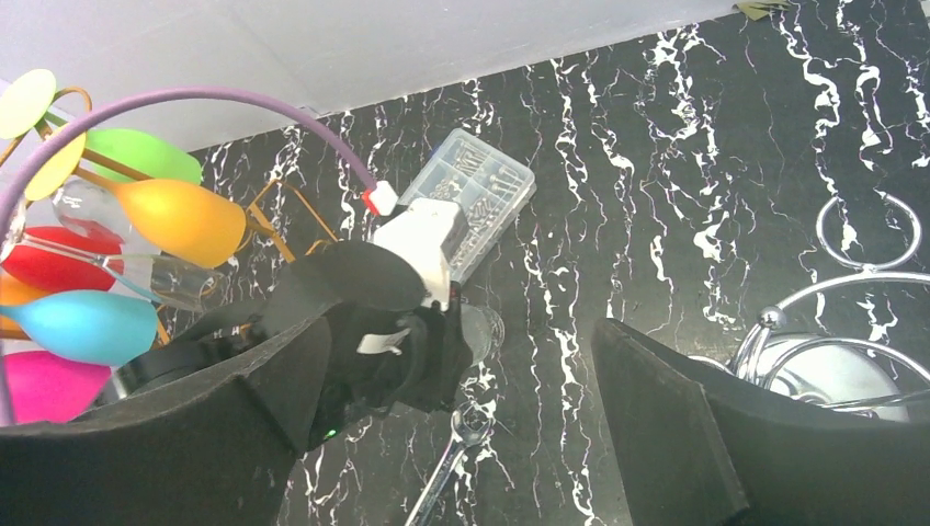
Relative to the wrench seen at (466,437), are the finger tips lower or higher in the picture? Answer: higher
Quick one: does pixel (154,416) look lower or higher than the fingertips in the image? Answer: lower
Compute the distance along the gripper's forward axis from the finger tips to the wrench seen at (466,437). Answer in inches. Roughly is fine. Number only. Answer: 5
